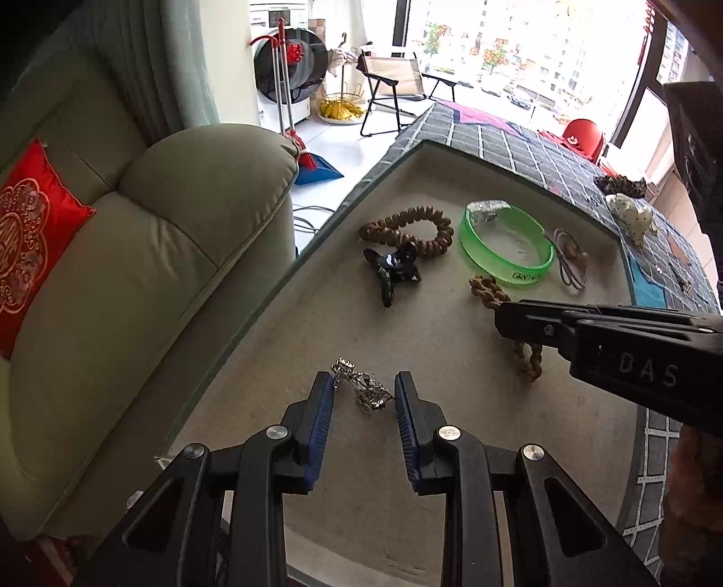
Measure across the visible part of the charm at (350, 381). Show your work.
Actual size ~ 3.1 cm
Endpoints: (331, 367), (384, 406)
Size in the image = sqrt((384 - 331)**2 + (406 - 367)**2) = 66 px
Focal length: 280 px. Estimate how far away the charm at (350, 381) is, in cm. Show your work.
Depth = focal length * actual size / size in the image = 280 * 3.1 / 66 = 13.2 cm
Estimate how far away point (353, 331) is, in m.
0.14
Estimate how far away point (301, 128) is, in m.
1.52
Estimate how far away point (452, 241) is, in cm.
18.4
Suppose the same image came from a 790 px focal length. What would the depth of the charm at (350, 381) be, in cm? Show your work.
Depth = focal length * actual size / size in the image = 790 * 3.1 / 66 = 37.1 cm
